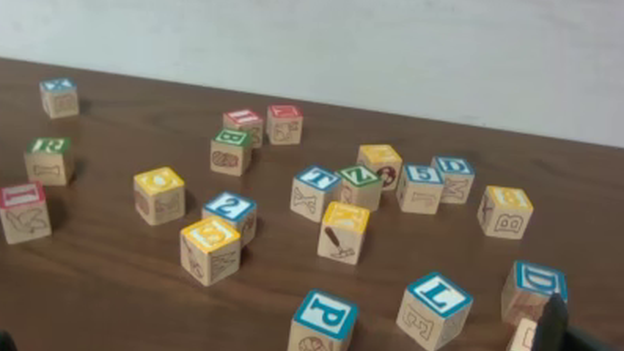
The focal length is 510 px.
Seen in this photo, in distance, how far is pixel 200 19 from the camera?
59.1cm

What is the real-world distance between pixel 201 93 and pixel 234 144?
0.190 meters

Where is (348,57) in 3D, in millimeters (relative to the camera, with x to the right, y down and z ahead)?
(41, -135, 596)

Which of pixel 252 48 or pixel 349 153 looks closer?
pixel 349 153

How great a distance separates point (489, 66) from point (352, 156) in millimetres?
197

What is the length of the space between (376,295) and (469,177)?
0.157 m

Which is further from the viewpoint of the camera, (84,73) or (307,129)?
(84,73)

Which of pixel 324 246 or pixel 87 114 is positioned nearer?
pixel 324 246

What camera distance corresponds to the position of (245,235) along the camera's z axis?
1.218 feet

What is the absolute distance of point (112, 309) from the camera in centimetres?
30.8

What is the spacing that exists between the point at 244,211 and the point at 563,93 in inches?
16.47

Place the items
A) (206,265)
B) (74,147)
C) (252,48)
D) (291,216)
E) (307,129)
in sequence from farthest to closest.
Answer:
1. (252,48)
2. (307,129)
3. (74,147)
4. (291,216)
5. (206,265)

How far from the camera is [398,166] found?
17.89 inches

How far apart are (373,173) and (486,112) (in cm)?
24.8

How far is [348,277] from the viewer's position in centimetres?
36.2

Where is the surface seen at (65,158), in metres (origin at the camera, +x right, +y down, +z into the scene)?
(-0.204, -0.014, 0.406)

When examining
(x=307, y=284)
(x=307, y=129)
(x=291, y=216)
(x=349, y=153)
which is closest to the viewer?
(x=307, y=284)

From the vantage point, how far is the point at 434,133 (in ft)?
1.941

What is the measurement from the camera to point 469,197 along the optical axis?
1.564 feet

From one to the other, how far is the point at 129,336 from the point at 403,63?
1.408 feet

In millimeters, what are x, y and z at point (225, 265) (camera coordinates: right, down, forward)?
(-58, 60, 338)

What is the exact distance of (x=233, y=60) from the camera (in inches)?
24.08

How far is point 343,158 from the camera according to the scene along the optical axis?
514 mm
